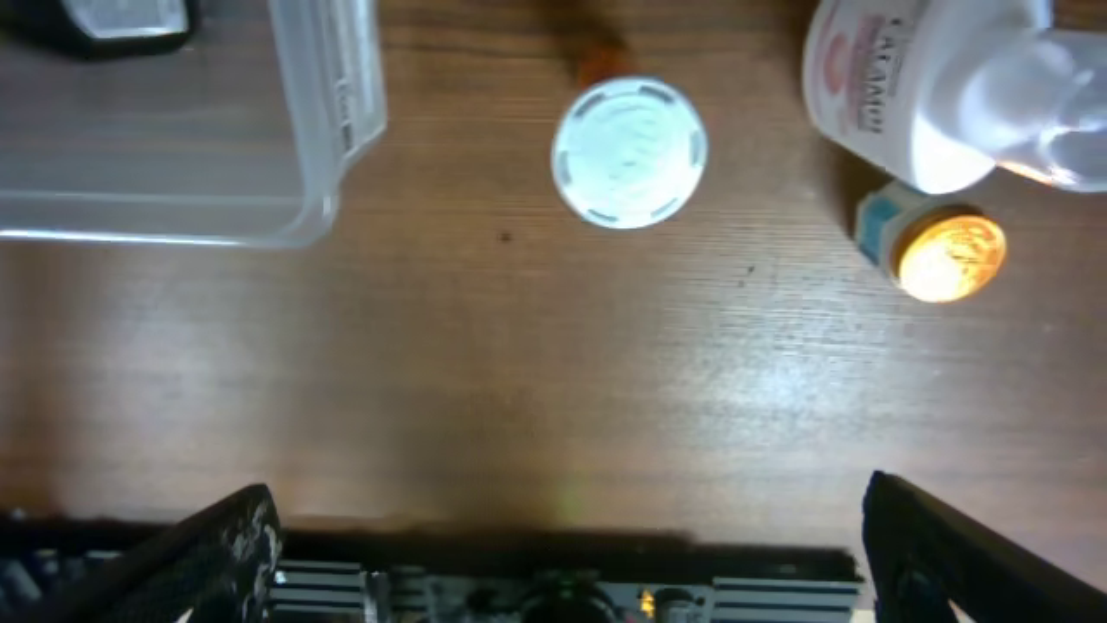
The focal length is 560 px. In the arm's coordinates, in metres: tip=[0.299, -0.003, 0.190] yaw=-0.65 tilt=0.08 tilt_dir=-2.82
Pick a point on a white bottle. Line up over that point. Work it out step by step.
White bottle: at (955, 89)
Going straight down, the gripper lands at: (570, 185)
Gap right in the image ≈ 0.103 m
Gap up in the image ≈ 0.057 m
Image right, in the arm's axes = (cos(yaw), sin(yaw)) = (cos(-0.65), sin(-0.65)) = (0.796, -0.605)
Image up, in the arm's axes = (-sin(yaw), cos(yaw)) = (0.605, 0.796)
Move = gap right × image right + gap up × image up = 0.103 × (0.796, -0.605) + 0.057 × (0.605, 0.796) = (0.116, -0.017) m
New position = tip + move = (0.299, -0.003) + (0.116, -0.017) = (0.415, -0.020) m
Length of the move = √(0.116² + (-0.017)²) = 0.117 m
Lined up already (within 0.02 m)? 0.117 ≥ 0.02, so no
